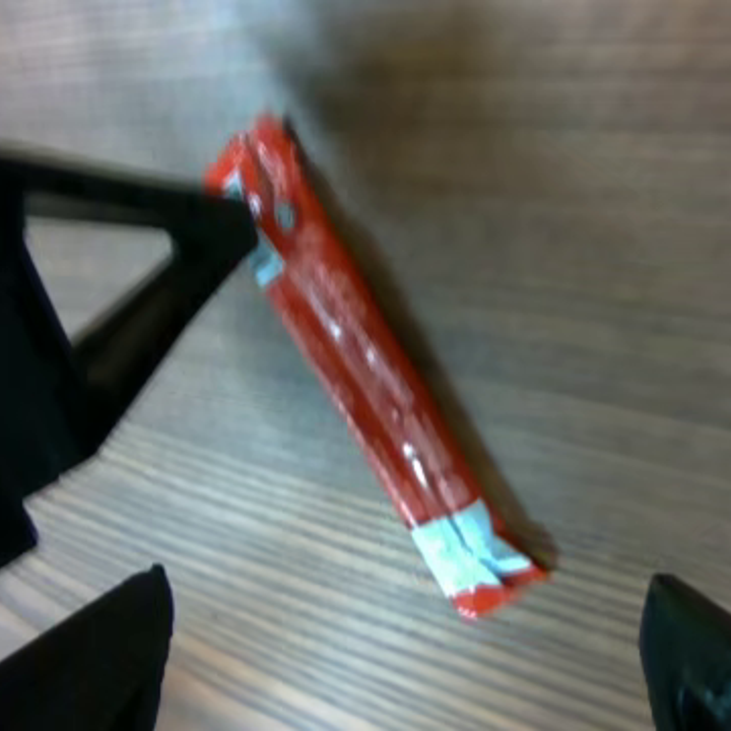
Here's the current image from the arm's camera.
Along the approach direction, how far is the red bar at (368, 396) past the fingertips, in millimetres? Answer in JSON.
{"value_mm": 95}
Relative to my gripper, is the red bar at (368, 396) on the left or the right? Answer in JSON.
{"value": "left"}
